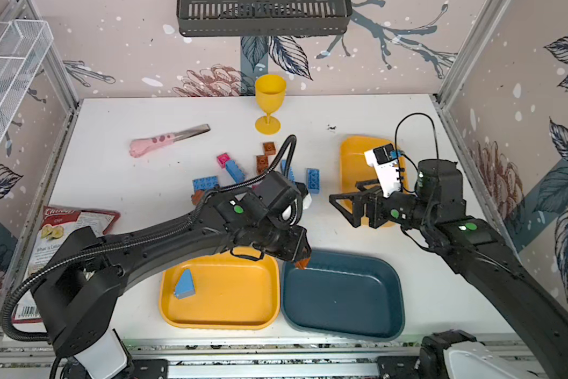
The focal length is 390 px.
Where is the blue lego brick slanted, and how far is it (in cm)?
(185, 287), 84.4 cm
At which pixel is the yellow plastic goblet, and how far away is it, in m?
(268, 124), 1.181 m
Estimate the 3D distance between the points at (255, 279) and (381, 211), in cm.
33.1
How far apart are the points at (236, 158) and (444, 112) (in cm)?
72.6
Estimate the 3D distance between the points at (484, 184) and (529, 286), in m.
0.674
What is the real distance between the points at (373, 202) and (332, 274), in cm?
26.3
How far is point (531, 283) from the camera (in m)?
0.501
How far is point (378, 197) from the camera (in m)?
0.701
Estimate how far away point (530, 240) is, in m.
0.911
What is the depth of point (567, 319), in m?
0.457
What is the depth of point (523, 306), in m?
0.479
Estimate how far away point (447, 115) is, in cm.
127.6
